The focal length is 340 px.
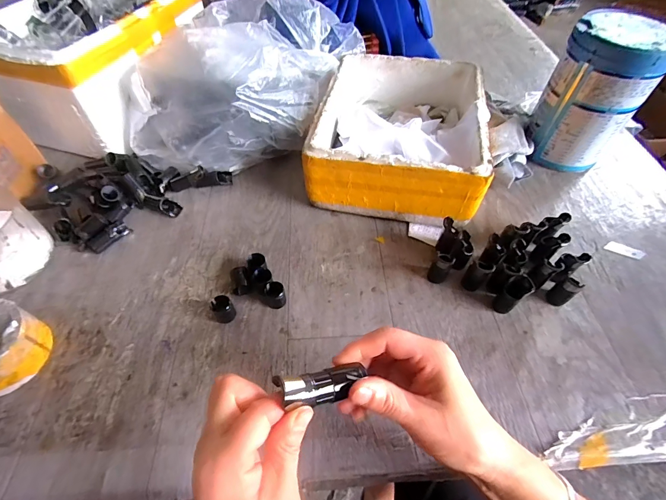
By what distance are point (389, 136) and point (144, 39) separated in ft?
1.352

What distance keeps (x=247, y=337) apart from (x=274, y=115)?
0.309 m

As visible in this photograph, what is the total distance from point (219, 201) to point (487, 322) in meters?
0.398

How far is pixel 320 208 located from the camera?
1.627 ft

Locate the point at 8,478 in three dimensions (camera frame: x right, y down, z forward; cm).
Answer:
(-28.9, 20.3, 30.1)

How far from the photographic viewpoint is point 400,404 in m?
0.230

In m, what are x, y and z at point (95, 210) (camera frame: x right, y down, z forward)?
(-0.335, -0.056, 0.476)

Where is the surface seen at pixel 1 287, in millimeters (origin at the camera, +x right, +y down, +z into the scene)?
(-391, 44, 398)

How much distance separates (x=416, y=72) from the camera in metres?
0.566

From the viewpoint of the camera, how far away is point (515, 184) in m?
0.537

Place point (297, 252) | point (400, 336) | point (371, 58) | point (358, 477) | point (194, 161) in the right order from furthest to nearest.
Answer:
1. point (371, 58)
2. point (194, 161)
3. point (297, 252)
4. point (358, 477)
5. point (400, 336)

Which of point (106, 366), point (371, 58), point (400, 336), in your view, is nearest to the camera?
point (400, 336)

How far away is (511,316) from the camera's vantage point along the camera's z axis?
400 mm

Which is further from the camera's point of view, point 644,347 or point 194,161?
point 194,161

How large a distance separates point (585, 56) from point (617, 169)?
21.5cm

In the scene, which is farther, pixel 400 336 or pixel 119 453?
pixel 119 453

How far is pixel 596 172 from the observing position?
0.555 metres

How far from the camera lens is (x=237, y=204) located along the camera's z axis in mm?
501

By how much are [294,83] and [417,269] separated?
0.340 metres

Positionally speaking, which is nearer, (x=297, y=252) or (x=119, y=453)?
(x=119, y=453)

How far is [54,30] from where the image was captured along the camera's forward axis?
1.731 feet

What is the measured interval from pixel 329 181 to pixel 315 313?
0.172 metres

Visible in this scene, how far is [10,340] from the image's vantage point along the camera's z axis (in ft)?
1.077
